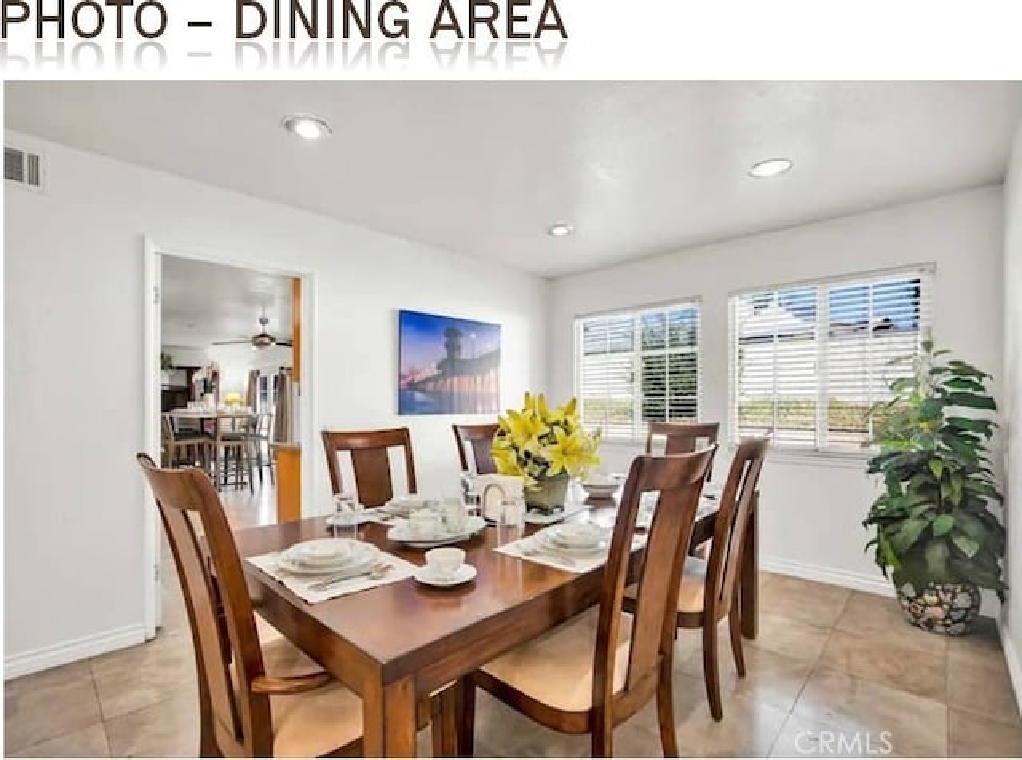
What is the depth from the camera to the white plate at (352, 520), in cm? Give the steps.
Opposite edges: (325, 521), (373, 517)
True span across the line of sight ≈ 17.9 cm
Span in pixels = √((373 - 325)² + (521 - 517)²) = 48 px
Focal length ≈ 510 px
Depth = focal length × true span / span in pixels = 510 × 17.9 / 48 = 190.2 cm
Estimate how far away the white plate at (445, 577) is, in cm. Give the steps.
Opposite edges: (412, 577), (478, 573)
True span across the line of sight ≈ 16.5 cm
Span in pixels = √((478 - 412)² + (577 - 573)²) = 66 px
Depth = focal length × true span / span in pixels = 510 × 16.5 / 66 = 127.5 cm
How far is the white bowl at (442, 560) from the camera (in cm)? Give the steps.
Opposite edges: (425, 561), (465, 561)
True span across the line of sight ≈ 10.0 cm
Span in pixels = 465 - 425 = 40 px
Depth = focal length × true span / span in pixels = 510 × 10.0 / 40 = 127.5 cm
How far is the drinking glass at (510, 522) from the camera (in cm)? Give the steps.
Opposite edges: (510, 498), (509, 543)
True span across the line of sight ≈ 16.1 cm
Span in pixels = √((510 - 509)² + (543 - 498)²) = 45 px
Depth = focal length × true span / span in pixels = 510 × 16.1 / 45 = 182.5 cm
